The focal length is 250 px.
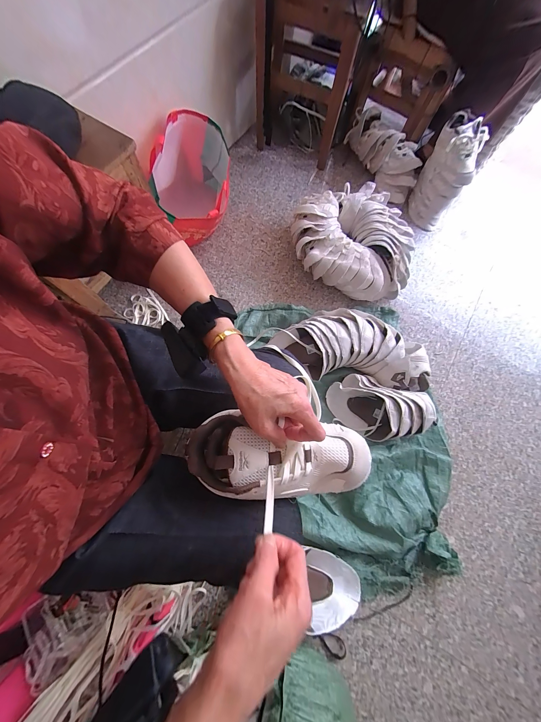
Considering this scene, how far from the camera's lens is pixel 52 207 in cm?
19.8

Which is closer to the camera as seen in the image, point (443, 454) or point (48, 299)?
point (48, 299)

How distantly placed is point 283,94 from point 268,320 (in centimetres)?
75.3

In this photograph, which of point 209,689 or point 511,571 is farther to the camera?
point 511,571

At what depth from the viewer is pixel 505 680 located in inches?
22.21

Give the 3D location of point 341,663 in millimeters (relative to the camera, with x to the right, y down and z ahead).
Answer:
(162, 687, 571)

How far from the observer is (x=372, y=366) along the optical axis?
71.3 cm

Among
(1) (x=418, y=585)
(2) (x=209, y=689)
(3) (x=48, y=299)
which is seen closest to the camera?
(2) (x=209, y=689)

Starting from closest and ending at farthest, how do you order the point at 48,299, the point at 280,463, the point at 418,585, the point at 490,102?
the point at 48,299 < the point at 280,463 < the point at 418,585 < the point at 490,102

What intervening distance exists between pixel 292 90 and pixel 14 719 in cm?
160.3

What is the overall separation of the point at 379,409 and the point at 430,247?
62.2cm

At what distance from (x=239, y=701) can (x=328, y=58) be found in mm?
1333

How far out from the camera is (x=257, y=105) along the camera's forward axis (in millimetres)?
840

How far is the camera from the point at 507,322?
2.702 feet

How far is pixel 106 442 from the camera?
282mm

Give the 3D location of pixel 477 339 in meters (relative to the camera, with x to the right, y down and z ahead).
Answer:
(0.667, -0.068, 0.807)

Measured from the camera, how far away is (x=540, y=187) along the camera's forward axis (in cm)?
96.2

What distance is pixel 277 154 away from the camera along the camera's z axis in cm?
97.1

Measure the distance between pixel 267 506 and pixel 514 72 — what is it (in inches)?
45.25

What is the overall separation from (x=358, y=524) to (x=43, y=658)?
723 millimetres

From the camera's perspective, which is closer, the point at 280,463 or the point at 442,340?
the point at 280,463

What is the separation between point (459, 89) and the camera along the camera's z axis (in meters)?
0.790

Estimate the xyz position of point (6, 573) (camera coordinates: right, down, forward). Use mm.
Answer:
(-208, 167, 198)
